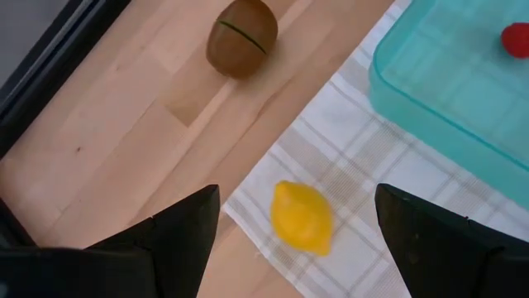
How wide is the lemon at pixel column 302, row 217 from the gripper's point of view? No need to be exact.
About 5 centimetres

Who's closer to the camera, the lemon at pixel column 302, row 217 or the cloth at pixel column 355, row 165?
The lemon

Between the cloth at pixel column 355, row 165 and the lemon at pixel column 302, row 217, how far is it? No need to be exact.
About 7 centimetres

